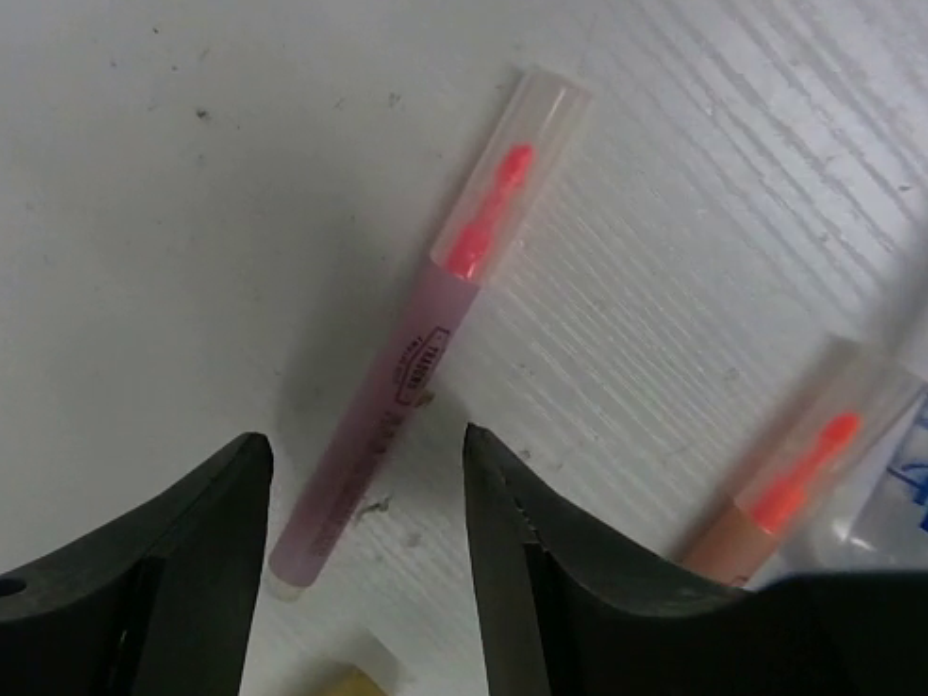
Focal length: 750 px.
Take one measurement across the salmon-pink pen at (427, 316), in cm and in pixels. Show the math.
Physical span ≈ 12.4 cm
Edge pixels: (273, 588), (562, 79)
Span in the image = sqrt((562 - 273)^2 + (588 - 79)^2) = 585 px
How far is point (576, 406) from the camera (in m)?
0.149
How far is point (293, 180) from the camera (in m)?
0.146
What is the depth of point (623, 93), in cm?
13.3
